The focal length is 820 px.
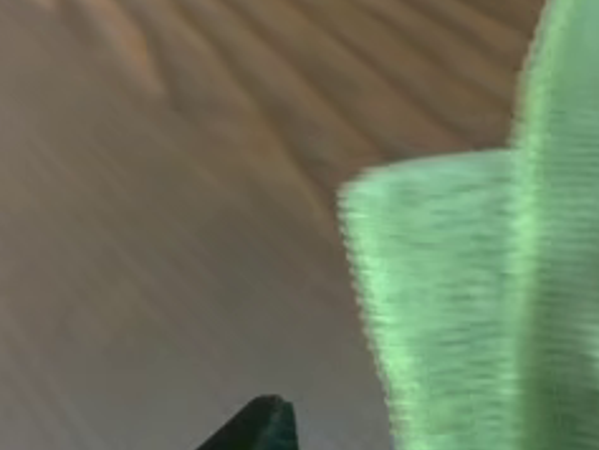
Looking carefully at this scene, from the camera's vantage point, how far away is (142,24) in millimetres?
257

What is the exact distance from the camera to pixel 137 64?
0.827 feet

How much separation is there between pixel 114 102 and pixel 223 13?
0.040 metres

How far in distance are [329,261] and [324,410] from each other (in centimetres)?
3.5

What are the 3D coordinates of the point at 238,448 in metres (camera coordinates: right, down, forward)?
(-0.005, 0.021, 0.083)

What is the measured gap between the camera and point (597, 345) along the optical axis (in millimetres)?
127

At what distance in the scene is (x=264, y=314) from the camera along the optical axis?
0.203 metres

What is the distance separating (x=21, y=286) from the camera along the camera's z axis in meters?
0.238

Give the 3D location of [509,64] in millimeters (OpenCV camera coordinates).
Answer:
(52, -40, 197)

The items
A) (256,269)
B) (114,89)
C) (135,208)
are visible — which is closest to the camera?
(256,269)

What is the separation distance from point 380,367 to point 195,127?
0.089 meters

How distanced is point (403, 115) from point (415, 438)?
0.091m

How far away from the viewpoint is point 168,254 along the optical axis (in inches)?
8.72

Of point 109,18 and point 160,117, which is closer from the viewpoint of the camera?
point 160,117

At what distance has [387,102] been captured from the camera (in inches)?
8.22

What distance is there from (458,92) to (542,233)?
75mm

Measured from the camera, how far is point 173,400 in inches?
8.09

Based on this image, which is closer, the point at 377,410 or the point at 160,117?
the point at 377,410

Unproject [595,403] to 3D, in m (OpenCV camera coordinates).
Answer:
(0.047, 0.028, 0.126)

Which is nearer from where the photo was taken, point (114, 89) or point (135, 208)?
point (135, 208)

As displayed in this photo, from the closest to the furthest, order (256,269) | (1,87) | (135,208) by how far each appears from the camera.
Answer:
(256,269) < (135,208) < (1,87)

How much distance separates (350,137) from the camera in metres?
0.210

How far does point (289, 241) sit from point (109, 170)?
6.3 centimetres
